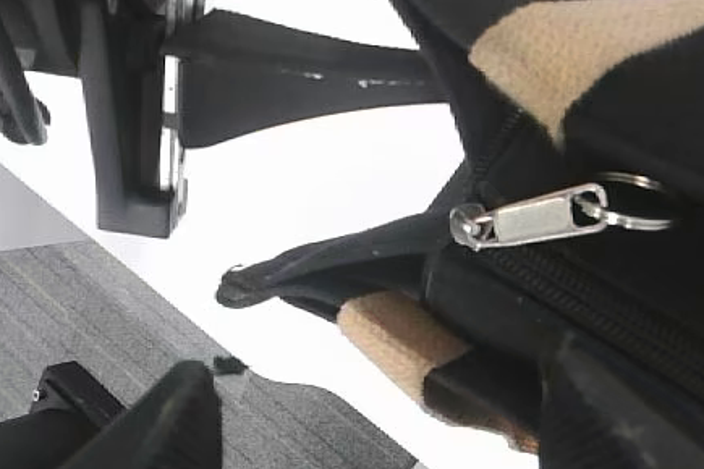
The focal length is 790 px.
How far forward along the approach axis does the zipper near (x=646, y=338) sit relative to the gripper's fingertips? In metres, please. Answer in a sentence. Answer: Measured along the approach axis, the fingertips are short of the zipper near (x=646, y=338) by 0.034 metres.
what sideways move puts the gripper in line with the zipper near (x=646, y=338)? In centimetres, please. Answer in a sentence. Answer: To line the gripper up with the zipper near (x=646, y=338), it needs to move 5.3 centimetres right.
